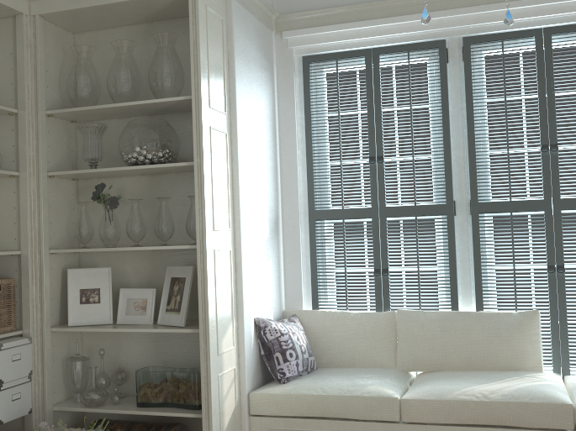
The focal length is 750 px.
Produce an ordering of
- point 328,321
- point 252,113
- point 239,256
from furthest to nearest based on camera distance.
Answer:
point 328,321
point 252,113
point 239,256

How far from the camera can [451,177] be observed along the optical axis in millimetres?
4390

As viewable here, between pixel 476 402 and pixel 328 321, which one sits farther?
pixel 328 321

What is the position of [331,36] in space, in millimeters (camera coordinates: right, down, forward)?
(268, -1105, 4616)

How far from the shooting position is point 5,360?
3488 millimetres

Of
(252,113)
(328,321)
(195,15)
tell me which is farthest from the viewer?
(328,321)

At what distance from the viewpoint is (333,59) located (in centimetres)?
459

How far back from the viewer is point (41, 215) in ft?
12.4

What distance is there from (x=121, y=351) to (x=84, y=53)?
5.39ft

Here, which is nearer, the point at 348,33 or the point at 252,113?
the point at 252,113

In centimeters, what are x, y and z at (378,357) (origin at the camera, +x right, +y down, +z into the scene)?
(52, 82, 434)

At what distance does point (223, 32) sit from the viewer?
3.88 m

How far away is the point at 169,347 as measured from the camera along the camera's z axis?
3.99 meters

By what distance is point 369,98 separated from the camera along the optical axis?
453cm

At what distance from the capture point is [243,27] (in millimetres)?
4109

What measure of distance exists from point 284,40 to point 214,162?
1.37 metres

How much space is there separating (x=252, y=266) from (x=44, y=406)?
1308 mm

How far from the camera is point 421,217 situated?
4.54 m

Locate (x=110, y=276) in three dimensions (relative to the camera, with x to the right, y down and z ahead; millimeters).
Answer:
(-955, 331, 3963)

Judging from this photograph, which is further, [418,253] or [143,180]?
[418,253]

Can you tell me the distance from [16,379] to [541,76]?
10.6ft

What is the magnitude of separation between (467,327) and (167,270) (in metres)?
1.70

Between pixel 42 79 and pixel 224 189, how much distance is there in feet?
3.69
